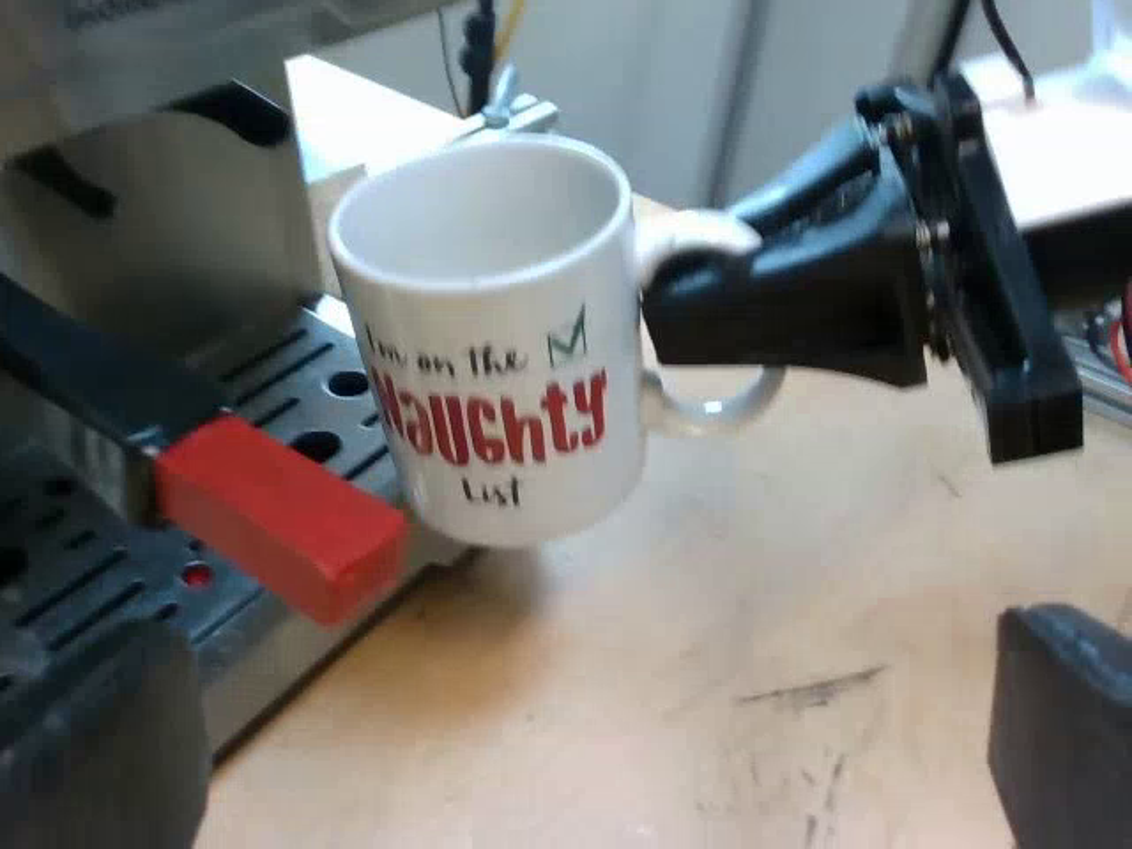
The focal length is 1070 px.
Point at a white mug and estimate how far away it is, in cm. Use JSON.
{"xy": [487, 336], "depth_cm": 26.7}
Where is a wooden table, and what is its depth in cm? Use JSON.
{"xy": [708, 655], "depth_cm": 43.3}
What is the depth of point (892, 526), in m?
0.505
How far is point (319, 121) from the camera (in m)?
0.765
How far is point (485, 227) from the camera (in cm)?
32.9
